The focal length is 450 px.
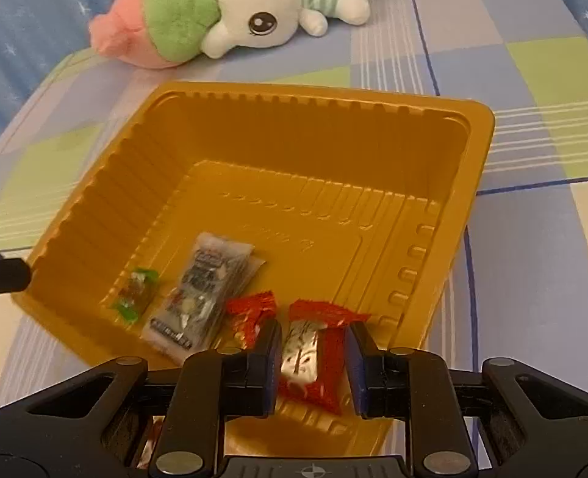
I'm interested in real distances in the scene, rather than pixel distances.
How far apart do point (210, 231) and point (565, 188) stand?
25.2cm

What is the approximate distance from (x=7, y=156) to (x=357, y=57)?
1.649 ft

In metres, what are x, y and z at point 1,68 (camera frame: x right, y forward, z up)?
(-0.661, 0.818, 0.374)

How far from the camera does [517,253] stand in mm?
247

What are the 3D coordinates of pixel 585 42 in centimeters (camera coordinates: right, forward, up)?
(26.7, 32.9, 18.0)

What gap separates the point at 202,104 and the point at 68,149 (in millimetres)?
258

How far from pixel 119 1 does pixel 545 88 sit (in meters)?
0.46

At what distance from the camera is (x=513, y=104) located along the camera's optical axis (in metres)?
0.31

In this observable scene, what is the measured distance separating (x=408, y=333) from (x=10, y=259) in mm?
208

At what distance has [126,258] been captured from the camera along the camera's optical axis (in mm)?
346

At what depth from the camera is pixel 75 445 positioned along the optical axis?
5.8 centimetres

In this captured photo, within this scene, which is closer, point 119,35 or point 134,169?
point 134,169

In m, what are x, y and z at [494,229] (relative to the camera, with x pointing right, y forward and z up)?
(0.123, 0.262, 0.005)

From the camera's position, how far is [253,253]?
31.0 centimetres

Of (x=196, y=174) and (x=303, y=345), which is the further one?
(x=196, y=174)

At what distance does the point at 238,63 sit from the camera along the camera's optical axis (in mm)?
476

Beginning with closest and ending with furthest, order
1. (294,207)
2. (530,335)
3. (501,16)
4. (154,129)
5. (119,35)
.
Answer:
(530,335), (294,207), (154,129), (501,16), (119,35)

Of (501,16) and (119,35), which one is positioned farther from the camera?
(119,35)

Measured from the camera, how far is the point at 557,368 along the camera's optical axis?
0.20 metres

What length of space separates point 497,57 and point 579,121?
0.11 m

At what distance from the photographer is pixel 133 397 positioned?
81 mm

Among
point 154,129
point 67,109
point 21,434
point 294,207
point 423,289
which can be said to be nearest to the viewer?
point 21,434

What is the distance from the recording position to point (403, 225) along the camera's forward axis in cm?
28.2
